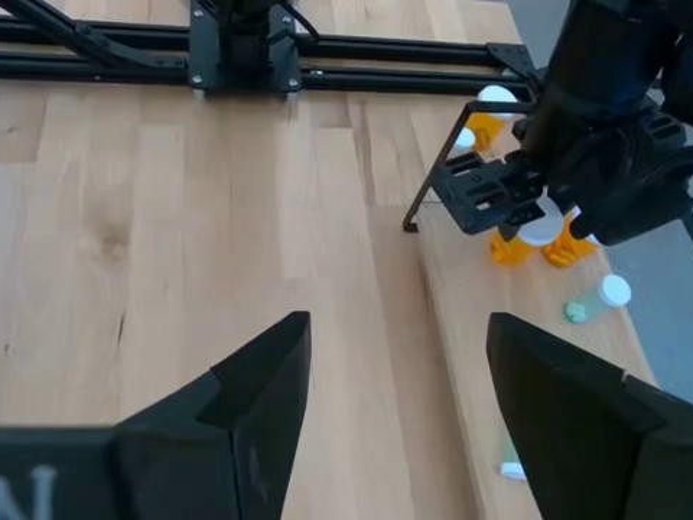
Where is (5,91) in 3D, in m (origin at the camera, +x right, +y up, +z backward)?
(-0.365, 0.180, -0.496)

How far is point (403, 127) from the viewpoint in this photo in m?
0.568

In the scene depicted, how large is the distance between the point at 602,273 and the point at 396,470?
11.12 inches

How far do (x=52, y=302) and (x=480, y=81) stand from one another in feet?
1.783

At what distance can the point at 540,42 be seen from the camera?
2088mm

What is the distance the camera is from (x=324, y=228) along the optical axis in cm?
49.1

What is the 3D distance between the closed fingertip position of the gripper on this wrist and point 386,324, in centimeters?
35.1

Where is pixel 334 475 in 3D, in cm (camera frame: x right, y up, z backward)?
(-1.0, -18.0, -39.1)

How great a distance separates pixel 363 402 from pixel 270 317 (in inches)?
4.54

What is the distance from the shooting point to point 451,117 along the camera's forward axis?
23.19 inches

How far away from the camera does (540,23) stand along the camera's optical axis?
215.0cm

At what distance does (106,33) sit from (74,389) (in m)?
0.388

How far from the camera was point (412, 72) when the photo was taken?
0.588m

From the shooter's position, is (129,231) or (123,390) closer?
(123,390)

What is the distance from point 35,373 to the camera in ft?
1.270

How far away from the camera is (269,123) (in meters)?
0.538

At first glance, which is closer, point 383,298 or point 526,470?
point 526,470

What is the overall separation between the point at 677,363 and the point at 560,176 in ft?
5.122

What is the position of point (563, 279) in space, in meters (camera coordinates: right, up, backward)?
(0.216, -0.019, -0.459)

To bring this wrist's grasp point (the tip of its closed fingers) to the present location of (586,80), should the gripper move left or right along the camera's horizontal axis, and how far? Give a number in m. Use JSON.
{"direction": "right", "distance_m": 0.122}

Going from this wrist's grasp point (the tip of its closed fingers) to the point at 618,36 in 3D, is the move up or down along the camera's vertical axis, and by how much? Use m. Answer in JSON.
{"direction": "up", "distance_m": 0.130}

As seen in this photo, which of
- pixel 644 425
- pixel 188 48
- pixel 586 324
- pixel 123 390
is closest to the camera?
pixel 644 425

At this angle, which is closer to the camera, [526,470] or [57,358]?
[526,470]

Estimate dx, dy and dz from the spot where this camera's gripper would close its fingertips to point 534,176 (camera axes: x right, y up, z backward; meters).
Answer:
(0.117, 0.074, -0.207)

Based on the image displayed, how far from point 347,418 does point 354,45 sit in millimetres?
444

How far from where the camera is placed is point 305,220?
49.2 cm

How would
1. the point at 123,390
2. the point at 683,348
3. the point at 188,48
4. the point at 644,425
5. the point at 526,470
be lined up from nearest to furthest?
1. the point at 644,425
2. the point at 526,470
3. the point at 123,390
4. the point at 188,48
5. the point at 683,348
